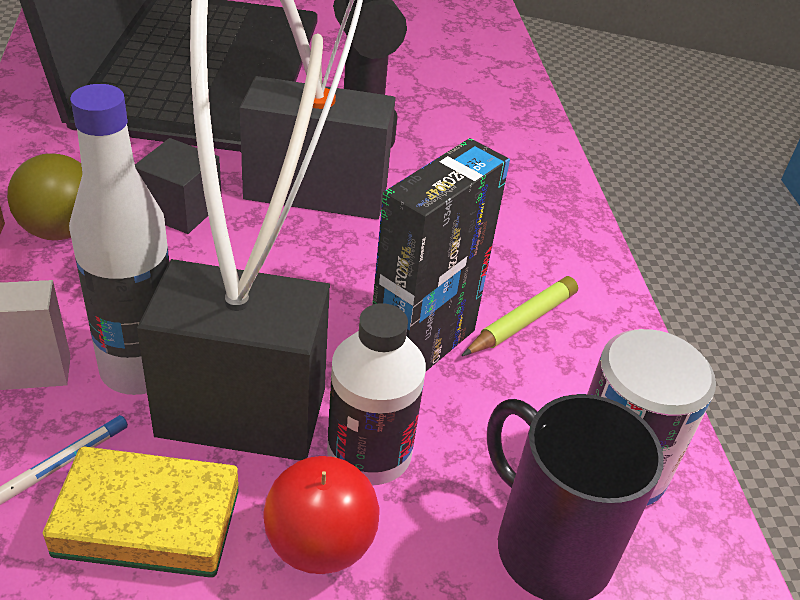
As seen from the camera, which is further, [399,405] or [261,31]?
[261,31]

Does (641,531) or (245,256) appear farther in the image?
(245,256)

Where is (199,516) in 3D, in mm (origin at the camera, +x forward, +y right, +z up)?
(561, -125, -135)

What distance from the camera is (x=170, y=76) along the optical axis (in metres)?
0.966

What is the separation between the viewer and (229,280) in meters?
0.570

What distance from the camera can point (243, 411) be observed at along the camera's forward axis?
601mm

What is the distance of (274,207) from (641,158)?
211.6cm

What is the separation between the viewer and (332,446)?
61.8 centimetres

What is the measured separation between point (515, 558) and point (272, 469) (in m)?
0.177

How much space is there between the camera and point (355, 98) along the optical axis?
0.797 meters

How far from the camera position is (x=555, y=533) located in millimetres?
524

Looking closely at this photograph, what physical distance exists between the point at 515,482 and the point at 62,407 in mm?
330

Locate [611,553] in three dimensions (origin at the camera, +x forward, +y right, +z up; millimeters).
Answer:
(537, 126, -151)

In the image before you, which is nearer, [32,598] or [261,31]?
[32,598]

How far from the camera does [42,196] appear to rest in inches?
28.59

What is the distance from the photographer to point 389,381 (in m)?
0.559

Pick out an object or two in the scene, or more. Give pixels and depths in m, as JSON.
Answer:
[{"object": "block", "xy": [176, 183], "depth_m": 0.764}, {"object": "sponge", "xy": [143, 512], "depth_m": 0.560}]

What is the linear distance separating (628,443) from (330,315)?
0.282 m
